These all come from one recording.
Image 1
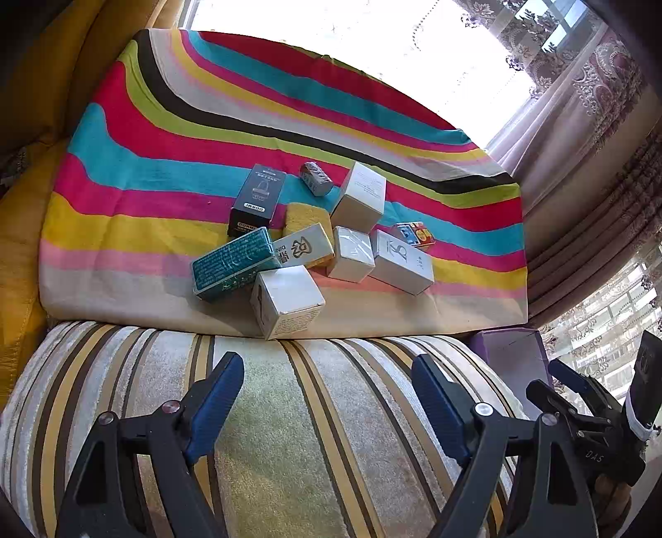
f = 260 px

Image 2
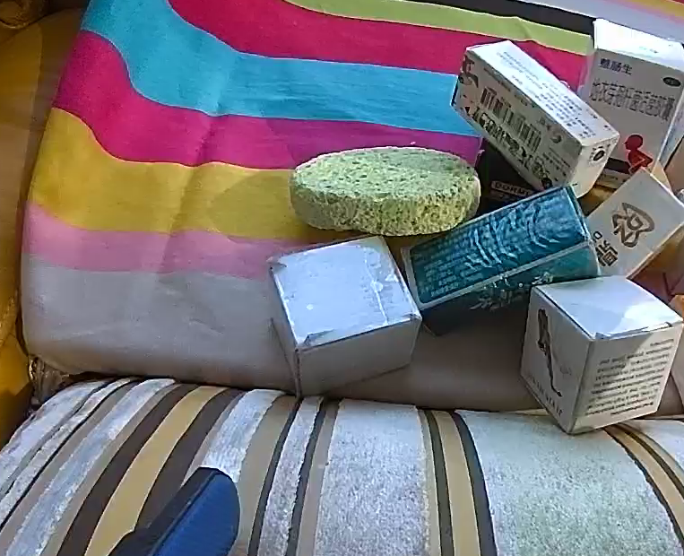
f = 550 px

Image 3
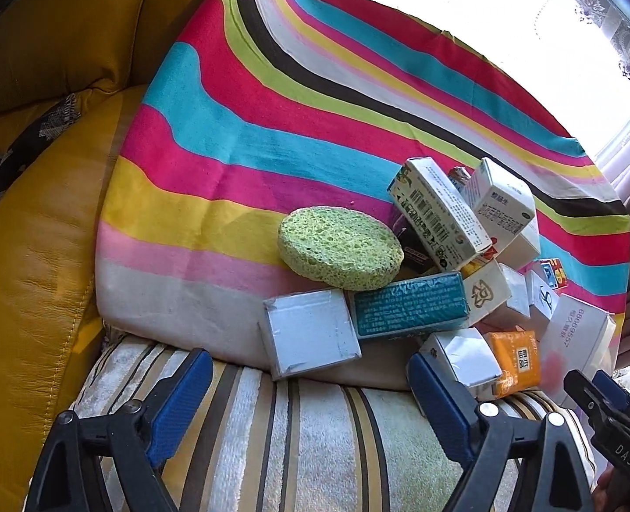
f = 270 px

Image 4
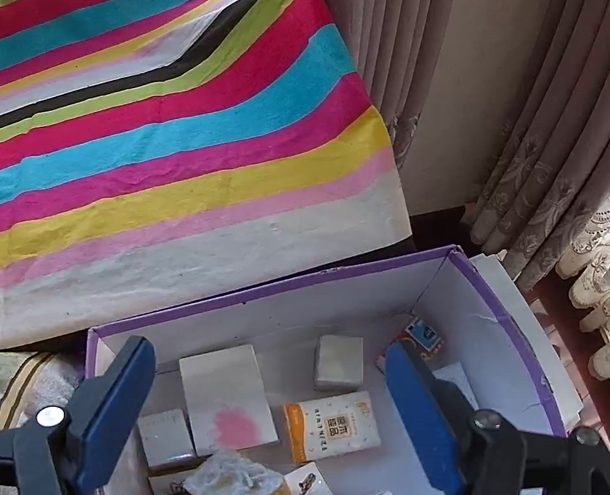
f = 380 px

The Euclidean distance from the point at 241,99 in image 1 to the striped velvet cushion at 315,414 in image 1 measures 534 mm.
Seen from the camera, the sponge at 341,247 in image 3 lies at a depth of 155 mm.
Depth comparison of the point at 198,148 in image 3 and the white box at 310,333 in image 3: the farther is the point at 198,148 in image 3.
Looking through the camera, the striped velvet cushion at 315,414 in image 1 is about 126 mm away.
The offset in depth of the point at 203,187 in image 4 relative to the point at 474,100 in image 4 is -425 mm.
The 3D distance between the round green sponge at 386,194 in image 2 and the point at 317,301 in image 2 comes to 50 mm.
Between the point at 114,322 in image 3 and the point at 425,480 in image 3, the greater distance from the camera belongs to the point at 114,322 in image 3.
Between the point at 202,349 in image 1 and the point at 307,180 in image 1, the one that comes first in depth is the point at 202,349 in image 1.
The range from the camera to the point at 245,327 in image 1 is 199 mm.
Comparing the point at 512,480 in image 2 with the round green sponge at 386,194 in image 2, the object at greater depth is the round green sponge at 386,194 in image 2.
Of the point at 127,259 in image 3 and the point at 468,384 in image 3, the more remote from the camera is the point at 127,259 in image 3.
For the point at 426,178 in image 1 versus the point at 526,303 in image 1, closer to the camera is the point at 526,303 in image 1.
